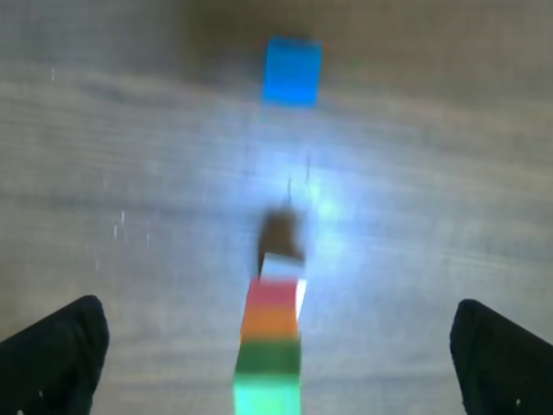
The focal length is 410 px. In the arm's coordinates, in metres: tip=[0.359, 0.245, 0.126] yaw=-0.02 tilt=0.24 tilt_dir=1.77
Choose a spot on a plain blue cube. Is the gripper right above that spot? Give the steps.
Plain blue cube: pixel (295, 54)
Where the gripper would land: (295, 180)
Error right in the picture ≈ -0.001 m
Error up in the picture ≈ 0.068 m
Picture right, in the arm's axes = (cos(yaw), sin(yaw)) = (cos(-0.02), sin(-0.02)) = (1.000, -0.020)
Picture up, in the arm's axes = (-sin(yaw), cos(yaw)) = (0.020, 1.000)
Move = error right × picture right + error up × picture up = -0.001 × (1.000, -0.020) + 0.068 × (0.020, 1.000) = (0.000, 0.068) m
Goal = tip + move = (0.359, 0.245) + (0.000, 0.068) = (0.359, 0.313) m
Length of the move = √(0.000² + 0.068²) = 0.068 m
Lined up (within 0.02 m)? 0.068 ≥ 0.02, so no
